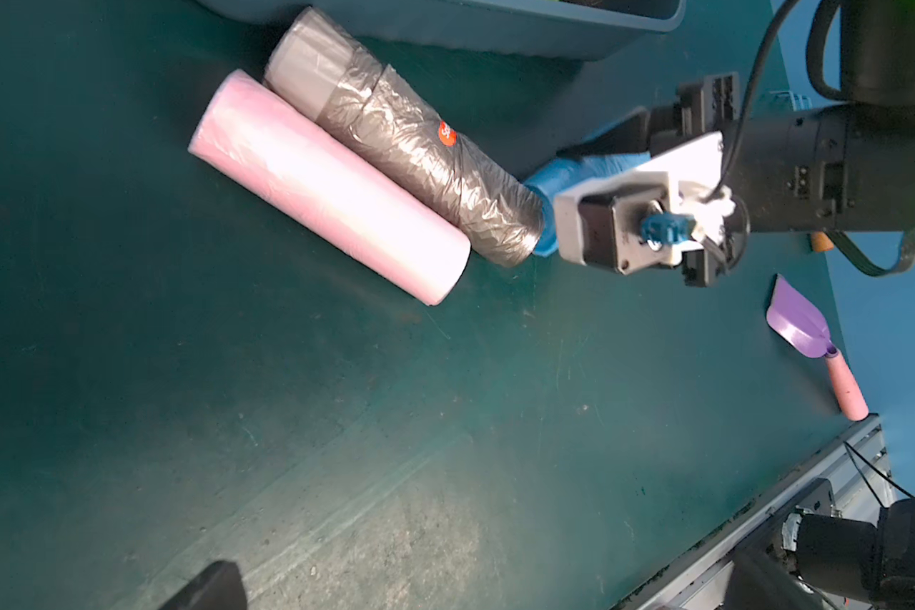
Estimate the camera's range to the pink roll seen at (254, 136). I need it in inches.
7.6 inches
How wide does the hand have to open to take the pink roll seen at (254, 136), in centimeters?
3.7 centimeters
